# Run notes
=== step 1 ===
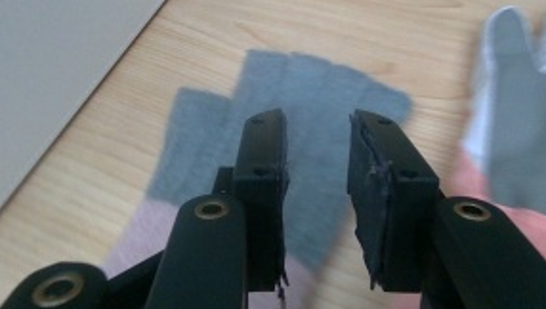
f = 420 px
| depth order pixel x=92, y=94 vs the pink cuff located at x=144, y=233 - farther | pixel x=92, y=94 |
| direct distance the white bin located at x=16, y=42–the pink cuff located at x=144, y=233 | 104 mm |
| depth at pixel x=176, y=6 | 269 mm |
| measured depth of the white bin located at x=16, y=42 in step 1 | 183 mm |
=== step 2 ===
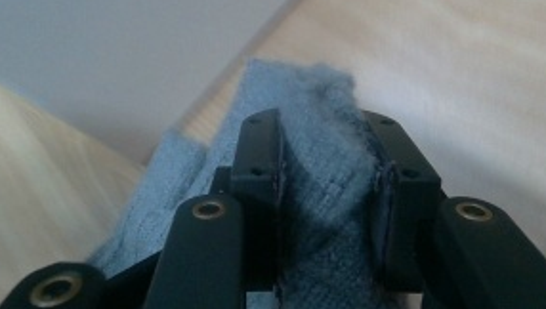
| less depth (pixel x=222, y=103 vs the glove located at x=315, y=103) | the glove located at x=315, y=103 |
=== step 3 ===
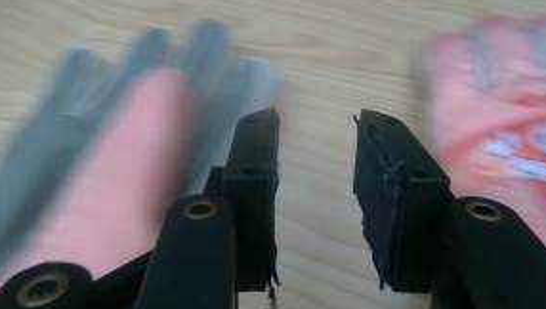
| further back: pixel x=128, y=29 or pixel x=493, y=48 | pixel x=128, y=29 |
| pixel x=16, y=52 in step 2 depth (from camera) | 165 mm |
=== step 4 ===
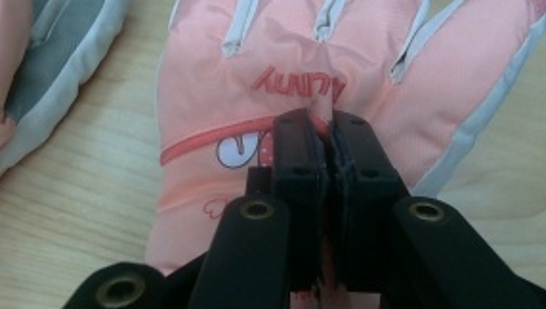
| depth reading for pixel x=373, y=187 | 76 mm |
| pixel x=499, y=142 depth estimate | 207 mm |
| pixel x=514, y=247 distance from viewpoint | 185 mm |
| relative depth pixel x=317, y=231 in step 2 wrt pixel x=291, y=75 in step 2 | -26 mm |
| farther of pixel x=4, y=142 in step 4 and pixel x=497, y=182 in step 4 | pixel x=497, y=182 in step 4 |
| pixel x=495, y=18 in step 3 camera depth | 222 mm |
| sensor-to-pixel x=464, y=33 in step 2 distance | 216 mm |
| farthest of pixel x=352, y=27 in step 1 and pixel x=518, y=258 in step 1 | pixel x=352, y=27 in step 1 |
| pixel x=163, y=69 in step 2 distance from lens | 221 mm |
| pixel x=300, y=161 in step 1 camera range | 197 mm |
